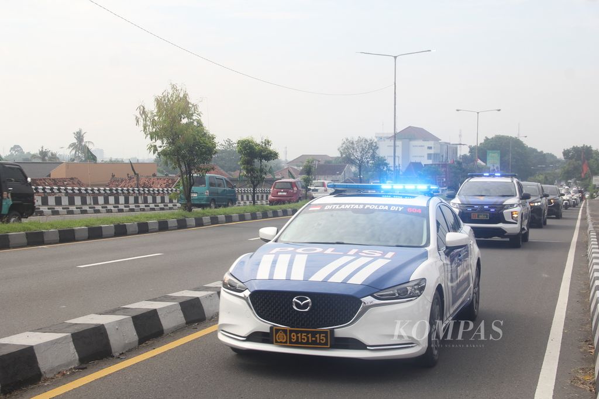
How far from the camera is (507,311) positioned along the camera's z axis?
8.07 m

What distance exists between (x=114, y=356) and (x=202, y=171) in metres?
18.4

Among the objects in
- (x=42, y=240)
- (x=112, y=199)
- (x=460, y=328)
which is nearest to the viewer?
(x=460, y=328)

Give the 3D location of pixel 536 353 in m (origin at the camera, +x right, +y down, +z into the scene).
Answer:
(2.14, 1.40, 6.04)

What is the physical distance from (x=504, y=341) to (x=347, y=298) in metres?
2.46

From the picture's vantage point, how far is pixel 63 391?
4.74 metres

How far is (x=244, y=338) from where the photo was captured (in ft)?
16.7

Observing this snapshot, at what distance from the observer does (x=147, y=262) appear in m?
12.2

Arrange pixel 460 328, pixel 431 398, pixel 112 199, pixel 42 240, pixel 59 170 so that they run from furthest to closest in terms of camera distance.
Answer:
pixel 59 170 > pixel 112 199 > pixel 42 240 > pixel 460 328 > pixel 431 398

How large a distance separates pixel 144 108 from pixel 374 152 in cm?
5577

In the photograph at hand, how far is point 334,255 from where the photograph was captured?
5.55 metres

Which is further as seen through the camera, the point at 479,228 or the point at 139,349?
the point at 479,228

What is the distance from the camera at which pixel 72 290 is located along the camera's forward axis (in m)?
9.02

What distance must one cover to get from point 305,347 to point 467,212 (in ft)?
39.3

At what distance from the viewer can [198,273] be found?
1091 cm

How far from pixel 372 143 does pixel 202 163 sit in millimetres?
57548

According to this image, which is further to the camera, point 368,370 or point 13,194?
point 13,194

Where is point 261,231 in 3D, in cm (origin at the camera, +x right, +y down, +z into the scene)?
(-39, 32, 675)

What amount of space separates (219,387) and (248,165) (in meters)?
24.7

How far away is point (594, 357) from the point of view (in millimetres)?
5863

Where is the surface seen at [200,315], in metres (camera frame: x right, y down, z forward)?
(-1.06, 1.24, 7.15)

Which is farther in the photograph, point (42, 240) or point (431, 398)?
point (42, 240)

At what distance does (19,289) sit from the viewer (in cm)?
910
